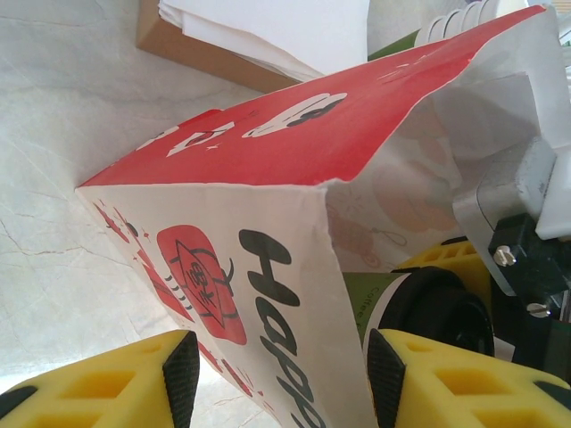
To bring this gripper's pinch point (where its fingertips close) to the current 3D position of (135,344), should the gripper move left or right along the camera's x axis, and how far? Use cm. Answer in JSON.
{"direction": "left", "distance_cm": 3.4}

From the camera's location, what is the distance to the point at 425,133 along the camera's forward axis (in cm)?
15.8

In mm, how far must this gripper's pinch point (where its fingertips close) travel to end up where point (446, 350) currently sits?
40

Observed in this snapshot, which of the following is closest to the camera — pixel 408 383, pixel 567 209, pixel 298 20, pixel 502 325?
pixel 408 383

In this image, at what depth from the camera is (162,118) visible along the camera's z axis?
0.974 ft

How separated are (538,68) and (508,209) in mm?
51

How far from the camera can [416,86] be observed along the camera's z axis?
9.0 centimetres

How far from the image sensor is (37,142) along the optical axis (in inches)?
9.61

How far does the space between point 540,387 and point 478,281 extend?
0.453 feet

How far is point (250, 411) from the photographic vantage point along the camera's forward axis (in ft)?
1.186

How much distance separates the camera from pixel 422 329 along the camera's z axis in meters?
0.153

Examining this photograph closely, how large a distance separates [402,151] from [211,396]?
29.1cm

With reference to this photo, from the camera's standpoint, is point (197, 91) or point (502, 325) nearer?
point (502, 325)

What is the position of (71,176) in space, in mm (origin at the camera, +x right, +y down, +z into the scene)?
(-155, -29, 258)

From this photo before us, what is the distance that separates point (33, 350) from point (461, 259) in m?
0.289

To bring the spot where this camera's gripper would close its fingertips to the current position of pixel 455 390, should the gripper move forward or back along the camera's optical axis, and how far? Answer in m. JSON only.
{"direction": "back", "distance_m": 0.023}

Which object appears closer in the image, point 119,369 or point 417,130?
point 119,369

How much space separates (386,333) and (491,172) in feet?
0.233

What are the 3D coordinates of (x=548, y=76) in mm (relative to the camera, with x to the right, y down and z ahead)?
(87, -45, 113)

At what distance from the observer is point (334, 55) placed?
1.076ft

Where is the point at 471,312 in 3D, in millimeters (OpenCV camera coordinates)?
(91, 46, 166)

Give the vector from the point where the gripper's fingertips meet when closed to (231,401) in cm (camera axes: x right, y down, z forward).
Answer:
(-5.0, 15.2, 25.6)

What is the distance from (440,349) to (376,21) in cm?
48.9

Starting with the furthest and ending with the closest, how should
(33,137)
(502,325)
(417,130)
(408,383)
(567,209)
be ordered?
(33,137) > (502,325) > (417,130) > (567,209) > (408,383)

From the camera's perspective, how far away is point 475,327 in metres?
0.168

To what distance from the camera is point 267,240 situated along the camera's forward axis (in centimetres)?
8.5

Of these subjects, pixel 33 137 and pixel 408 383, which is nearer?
pixel 408 383
